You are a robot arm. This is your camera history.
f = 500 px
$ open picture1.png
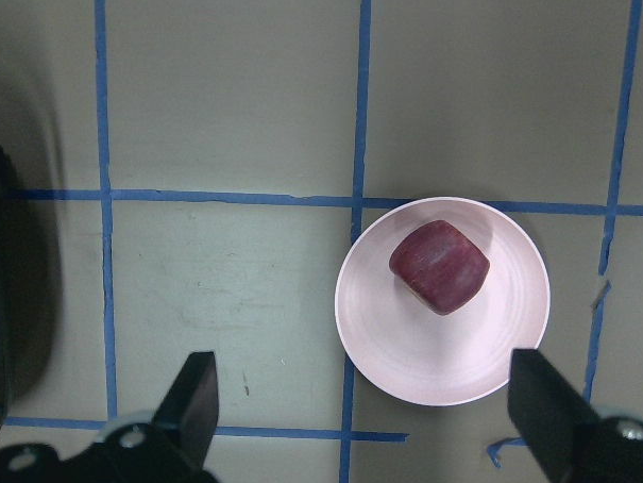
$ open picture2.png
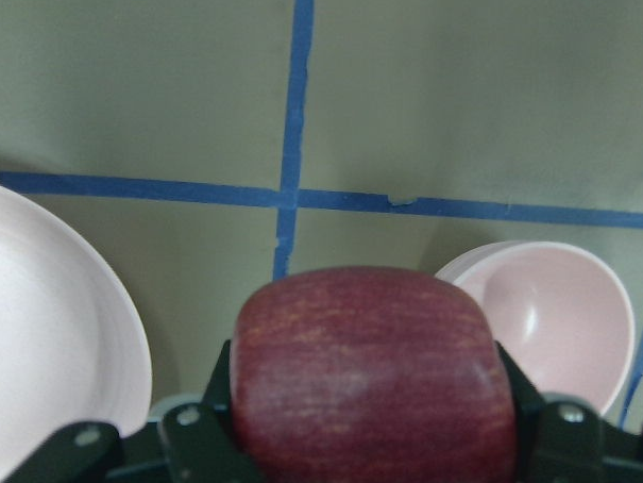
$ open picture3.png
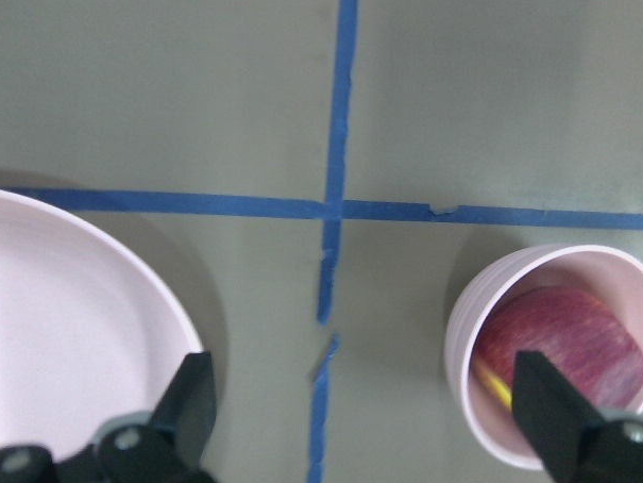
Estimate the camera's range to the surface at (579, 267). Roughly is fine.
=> 10 in
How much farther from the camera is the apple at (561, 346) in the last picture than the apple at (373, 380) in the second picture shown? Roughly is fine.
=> 5 in
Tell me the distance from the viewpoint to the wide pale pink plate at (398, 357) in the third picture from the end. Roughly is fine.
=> 19 in
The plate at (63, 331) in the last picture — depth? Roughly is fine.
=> 9 in
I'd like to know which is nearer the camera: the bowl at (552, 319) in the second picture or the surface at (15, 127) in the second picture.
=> the surface at (15, 127) in the second picture
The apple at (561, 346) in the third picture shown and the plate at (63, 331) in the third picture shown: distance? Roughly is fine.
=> 9 in
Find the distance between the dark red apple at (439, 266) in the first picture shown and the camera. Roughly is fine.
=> 16 in
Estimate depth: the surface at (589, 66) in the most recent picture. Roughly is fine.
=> 11 in
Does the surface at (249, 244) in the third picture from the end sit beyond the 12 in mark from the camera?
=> yes
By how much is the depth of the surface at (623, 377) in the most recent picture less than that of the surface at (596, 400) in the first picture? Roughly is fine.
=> 10 in
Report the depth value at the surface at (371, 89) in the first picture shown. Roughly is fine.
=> 18 in
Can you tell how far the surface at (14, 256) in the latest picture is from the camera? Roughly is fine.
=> 9 in
